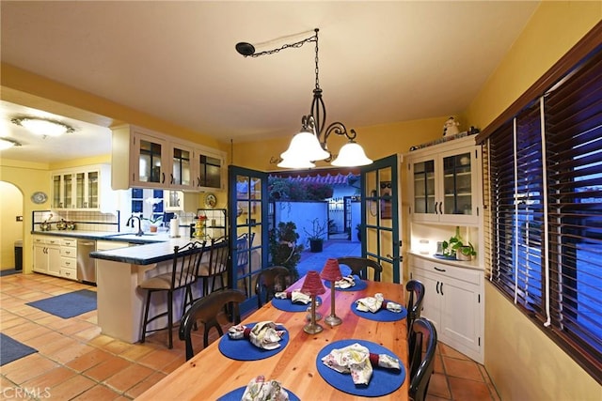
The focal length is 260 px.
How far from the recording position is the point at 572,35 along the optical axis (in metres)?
1.10

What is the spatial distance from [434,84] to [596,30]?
1.33m

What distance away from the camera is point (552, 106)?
1.24m

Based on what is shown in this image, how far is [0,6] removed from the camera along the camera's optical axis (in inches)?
50.5

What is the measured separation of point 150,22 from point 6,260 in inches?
291

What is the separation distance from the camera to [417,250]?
9.80 ft

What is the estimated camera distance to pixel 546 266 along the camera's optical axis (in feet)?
4.16

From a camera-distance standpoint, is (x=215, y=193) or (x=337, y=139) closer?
(x=337, y=139)

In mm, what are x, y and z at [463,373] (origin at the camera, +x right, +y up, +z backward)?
(1356, -1446, -2135)

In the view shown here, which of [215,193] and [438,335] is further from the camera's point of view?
[215,193]

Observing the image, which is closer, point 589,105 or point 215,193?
point 589,105

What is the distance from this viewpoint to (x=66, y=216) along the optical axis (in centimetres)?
561

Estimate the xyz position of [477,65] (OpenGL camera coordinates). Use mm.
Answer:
(1289, 990, -1867)

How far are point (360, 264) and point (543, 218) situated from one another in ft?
5.02

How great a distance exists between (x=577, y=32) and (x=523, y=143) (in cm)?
63

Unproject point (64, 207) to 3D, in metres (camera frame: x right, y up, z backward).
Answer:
(-4.89, -0.14, -5.29)

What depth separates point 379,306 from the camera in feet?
5.29

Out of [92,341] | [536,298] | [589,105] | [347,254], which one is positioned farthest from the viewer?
[347,254]

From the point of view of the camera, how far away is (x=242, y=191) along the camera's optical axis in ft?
11.1

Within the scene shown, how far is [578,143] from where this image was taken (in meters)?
1.10

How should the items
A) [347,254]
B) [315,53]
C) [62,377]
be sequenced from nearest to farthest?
[315,53], [62,377], [347,254]

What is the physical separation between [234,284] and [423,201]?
2.46m

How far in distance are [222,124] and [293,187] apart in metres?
5.00
